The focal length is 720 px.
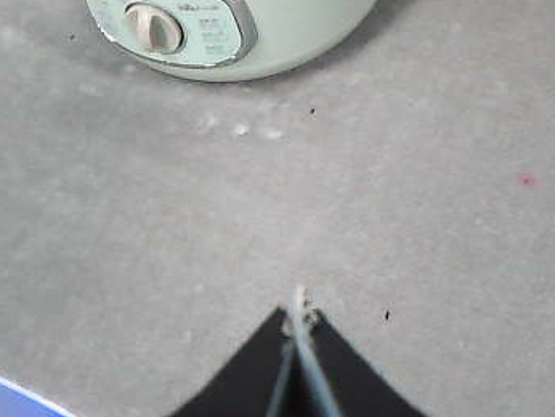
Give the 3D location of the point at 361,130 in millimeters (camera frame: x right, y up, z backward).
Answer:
(60, 56, -512)

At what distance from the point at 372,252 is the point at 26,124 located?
0.927ft

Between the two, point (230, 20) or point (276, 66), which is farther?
point (276, 66)

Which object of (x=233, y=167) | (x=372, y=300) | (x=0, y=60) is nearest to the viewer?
(x=372, y=300)

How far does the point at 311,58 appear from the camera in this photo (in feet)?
1.794

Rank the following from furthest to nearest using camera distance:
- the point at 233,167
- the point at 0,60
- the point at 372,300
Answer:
the point at 0,60
the point at 233,167
the point at 372,300

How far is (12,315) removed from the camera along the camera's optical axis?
482mm

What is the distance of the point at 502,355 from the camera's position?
1.394 ft

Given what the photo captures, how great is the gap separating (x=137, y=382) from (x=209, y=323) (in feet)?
0.182

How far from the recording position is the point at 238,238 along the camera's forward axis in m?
0.485

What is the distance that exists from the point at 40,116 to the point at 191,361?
0.766ft

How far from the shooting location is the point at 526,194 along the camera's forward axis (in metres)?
0.470

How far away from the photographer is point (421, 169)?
1.608 ft

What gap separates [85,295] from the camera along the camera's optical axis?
48.1cm

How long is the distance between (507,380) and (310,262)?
13.9cm

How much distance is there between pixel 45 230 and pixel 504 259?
30.9cm

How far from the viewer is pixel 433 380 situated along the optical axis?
42.4cm

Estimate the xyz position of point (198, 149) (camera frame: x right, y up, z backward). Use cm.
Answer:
(-5.7, 4.2, -52.3)

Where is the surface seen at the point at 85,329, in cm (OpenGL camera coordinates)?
(-12.2, -7.7, -47.0)

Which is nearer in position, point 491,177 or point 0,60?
point 491,177

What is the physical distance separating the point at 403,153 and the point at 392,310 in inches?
4.53

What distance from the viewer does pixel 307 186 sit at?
0.497 meters

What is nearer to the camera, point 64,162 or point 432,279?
point 432,279
